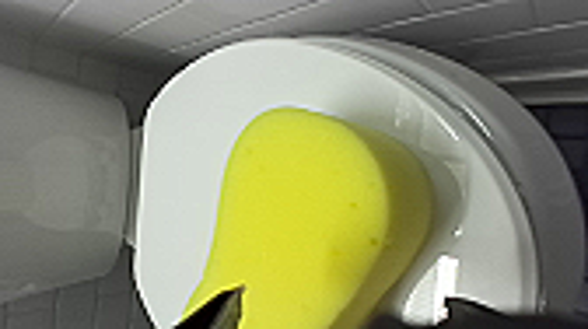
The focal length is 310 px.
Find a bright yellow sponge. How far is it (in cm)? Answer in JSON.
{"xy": [323, 218], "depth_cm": 15.9}
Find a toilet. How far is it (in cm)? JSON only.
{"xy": [502, 257], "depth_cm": 15.5}
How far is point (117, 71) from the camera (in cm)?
63.6
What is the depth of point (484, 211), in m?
0.161
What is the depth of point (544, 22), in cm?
30.3
